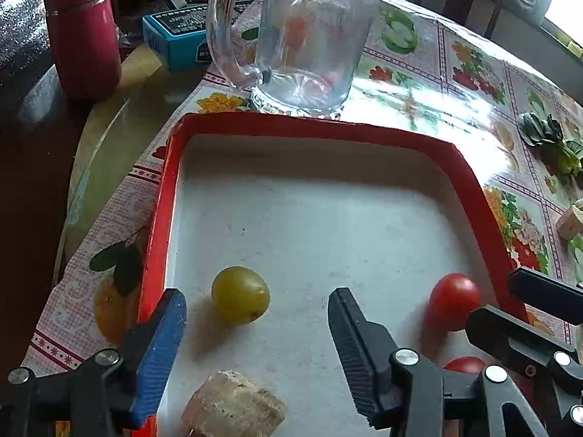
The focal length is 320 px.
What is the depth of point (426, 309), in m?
0.162
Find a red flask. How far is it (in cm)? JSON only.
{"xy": [82, 32], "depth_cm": 23.6}
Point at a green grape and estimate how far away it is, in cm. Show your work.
Pixel: (241, 294)
Endpoints: (234, 266), (246, 323)
Apparent span = sqrt((246 - 234)^2 + (323 - 266)^2) = 58 px
Actual span ≈ 2.7 cm
Distance from the camera = focal length * actual span / apparent span = 320 * 2.7 / 58 = 14.9 cm
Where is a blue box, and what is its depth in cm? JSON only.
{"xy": [183, 32], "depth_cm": 25.9}
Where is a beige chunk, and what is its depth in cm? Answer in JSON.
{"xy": [235, 410], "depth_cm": 10.1}
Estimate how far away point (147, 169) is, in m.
0.204
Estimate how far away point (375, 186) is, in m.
0.210
